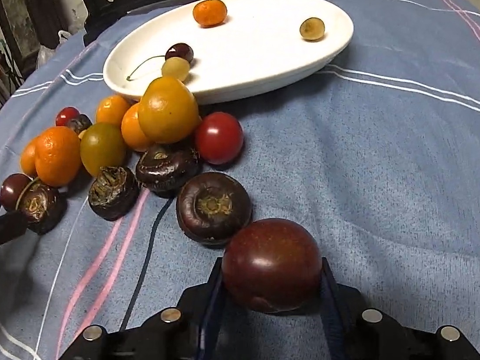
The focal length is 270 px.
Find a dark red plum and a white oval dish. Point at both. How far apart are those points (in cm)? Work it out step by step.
Dark red plum: pixel (272, 264), depth: about 9.3 cm
White oval dish: pixel (271, 74), depth: about 16.0 cm
Difference across the image: about 10.3 cm
Depth difference = 16.0 - 9.3 = 6.7 cm
Total distance = sqrt(difference across the image^2 + depth difference^2) = sqrt(10.3^2 + 6.7^2) = 12.3 cm
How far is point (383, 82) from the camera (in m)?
0.20
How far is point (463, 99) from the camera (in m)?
0.19
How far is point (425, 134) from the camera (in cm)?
16.8
